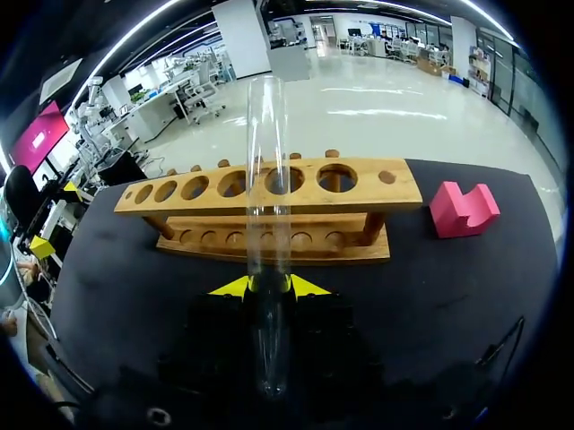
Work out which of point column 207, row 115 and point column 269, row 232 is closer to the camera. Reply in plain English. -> Of point column 207, row 115 and point column 269, row 232, the lower depth value goes to point column 269, row 232.
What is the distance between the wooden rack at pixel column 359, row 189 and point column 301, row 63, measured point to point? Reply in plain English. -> In the real scene, the wooden rack at pixel column 359, row 189 and point column 301, row 63 are separated by 145.9 inches, point to point.
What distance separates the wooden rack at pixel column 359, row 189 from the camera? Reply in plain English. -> The wooden rack at pixel column 359, row 189 has a depth from the camera of 3.5 inches.
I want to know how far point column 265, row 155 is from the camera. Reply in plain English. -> Point column 265, row 155 has a depth from the camera of 3.6 inches.
